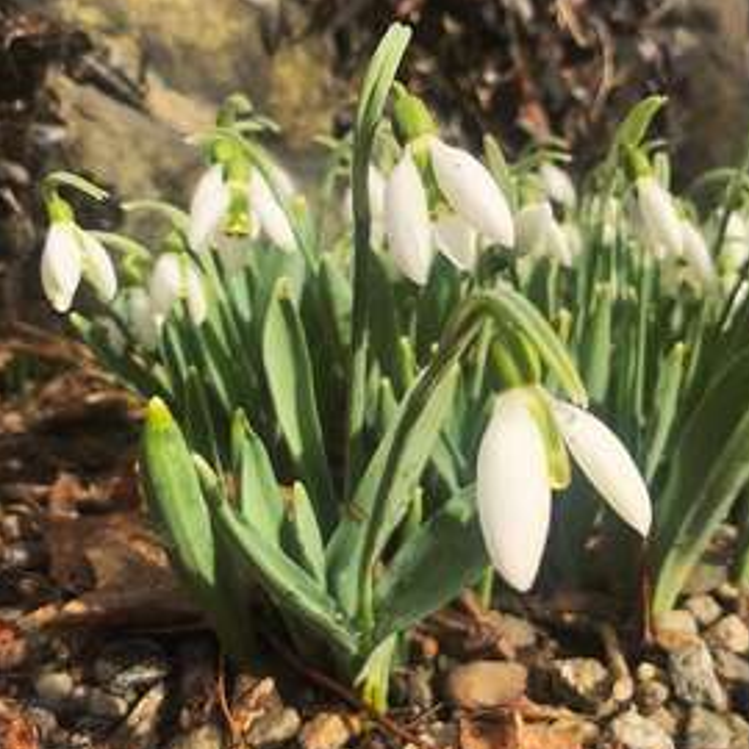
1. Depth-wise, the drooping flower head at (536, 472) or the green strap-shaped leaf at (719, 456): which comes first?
The drooping flower head.
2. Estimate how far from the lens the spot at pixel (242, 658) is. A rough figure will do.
Around 18 centimetres.
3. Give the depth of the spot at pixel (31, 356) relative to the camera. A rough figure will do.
Around 31 centimetres.
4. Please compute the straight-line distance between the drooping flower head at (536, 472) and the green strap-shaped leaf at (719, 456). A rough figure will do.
Around 6 centimetres.
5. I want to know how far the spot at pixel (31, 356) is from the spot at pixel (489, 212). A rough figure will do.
Around 20 centimetres.
